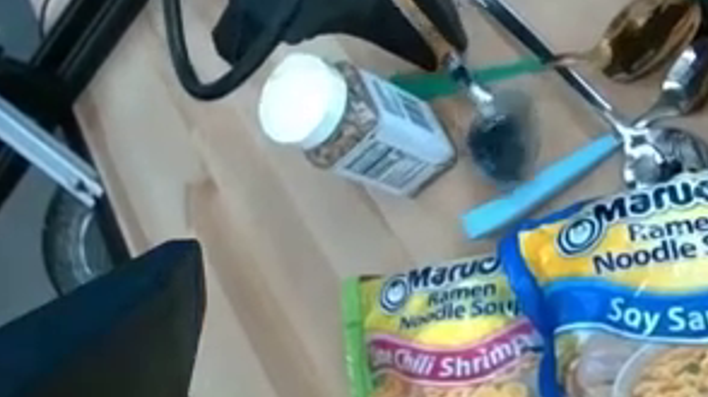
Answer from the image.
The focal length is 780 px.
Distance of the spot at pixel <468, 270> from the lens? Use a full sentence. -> The z-distance from the camera to the spot at pixel <468, 270> is 371 mm.
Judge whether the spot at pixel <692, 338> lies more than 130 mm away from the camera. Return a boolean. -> true
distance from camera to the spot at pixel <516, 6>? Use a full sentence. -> Seen from the camera, the spot at pixel <516, 6> lies at a depth of 425 mm.
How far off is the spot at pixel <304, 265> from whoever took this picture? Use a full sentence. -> The depth of the spot at pixel <304, 265> is 487 mm.
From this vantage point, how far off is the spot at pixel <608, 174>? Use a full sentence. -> The range from the camera to the spot at pixel <608, 174> is 370 mm.
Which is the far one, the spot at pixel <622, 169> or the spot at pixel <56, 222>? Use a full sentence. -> Of the spot at pixel <622, 169> and the spot at pixel <56, 222>, the one with the larger depth is the spot at pixel <56, 222>.
